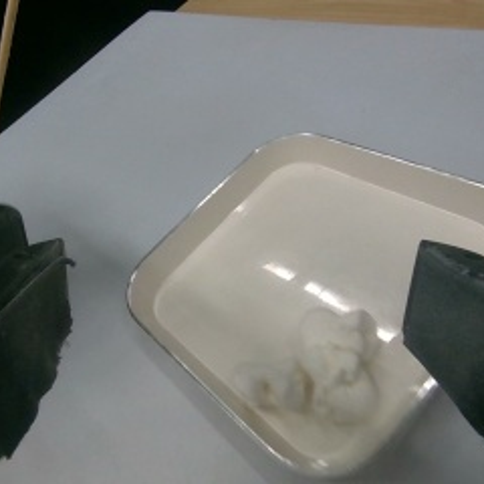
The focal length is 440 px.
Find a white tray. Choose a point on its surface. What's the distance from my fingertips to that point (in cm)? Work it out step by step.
Where the fingertips would meet: at (227, 267), depth ≈ 11.2 cm
White tray: at (295, 243), depth ≈ 23.8 cm
Forward = object depth − fingertip depth = 23.8 − 11.2 = 12.6 cm
Right of the fingertips ≈ 4.7 cm
Down from the fingertips ≈ -0.6 cm
Straight-line distance = √(forward² + right² + down²) = √(12.6² + 4.7² + (-0.6)²) = 13.5 cm
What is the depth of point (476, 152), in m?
0.231
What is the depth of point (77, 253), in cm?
30.5
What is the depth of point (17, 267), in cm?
8.2
